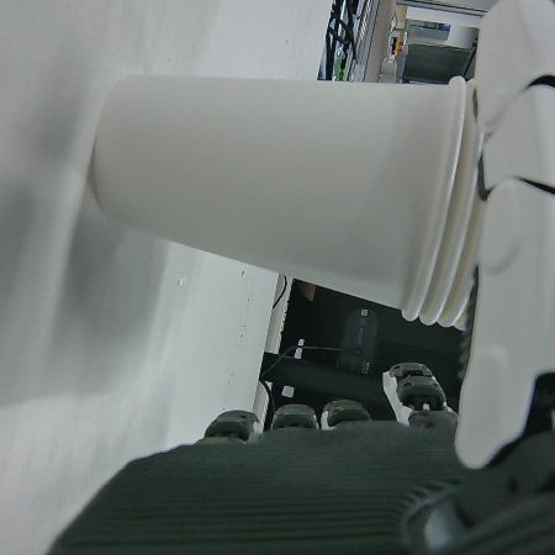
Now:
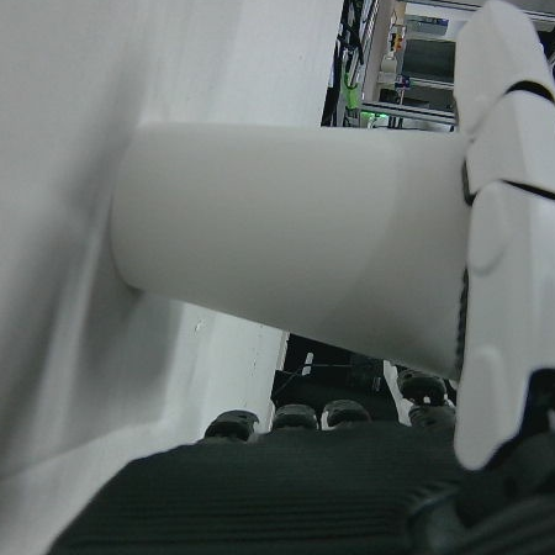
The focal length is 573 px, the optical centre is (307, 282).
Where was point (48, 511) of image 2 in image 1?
[31, 425]
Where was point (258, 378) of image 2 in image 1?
[246, 351]
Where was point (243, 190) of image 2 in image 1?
[211, 131]
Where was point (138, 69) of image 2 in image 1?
[119, 25]
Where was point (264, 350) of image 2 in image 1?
[252, 327]
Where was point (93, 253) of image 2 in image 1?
[75, 189]
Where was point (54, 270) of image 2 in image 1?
[38, 197]
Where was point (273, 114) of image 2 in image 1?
hidden
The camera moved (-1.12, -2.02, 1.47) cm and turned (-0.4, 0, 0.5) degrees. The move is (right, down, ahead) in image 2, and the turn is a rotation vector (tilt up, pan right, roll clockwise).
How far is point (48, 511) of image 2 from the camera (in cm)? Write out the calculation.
Same point in image 1: (31, 425)
Lens distortion: small
Without the rotation = (31, 425) rotated by (0.4, 0, -0.5) degrees = (33, 423)
Parallax in y = 423 − 511 = -88 px
Pixels from centre = 423 − 282 = 141 px
Depth = (focal length × move down − pixels from centre × move ahead) ÷ parallax = (573 × (-2.02) − 141 × 1.47) ÷ (-88) = (-1157.46 − 207.27) ÷ (-88) = -1364.73 ÷ (-88) = 15.5 cm
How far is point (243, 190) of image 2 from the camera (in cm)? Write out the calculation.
Same point in image 1: (211, 131)
Lens distortion: small
Without the rotation = (211, 131) rotated by (0.4, 0, -0.5) degrees = (209, 128)
Parallax in y = 128 − 190 = -62 px
Pixels from centre = 128 − 282 = -154 px
Depth = (focal length × move down − pixels from centre × move ahead) ÷ parallax = (573 × (-2.02) − (-154) × 1.47) ÷ (-62) = (-1157.46 − (-226.38)) ÷ (-62) = -931.08 ÷ (-62) = 15.0 cm
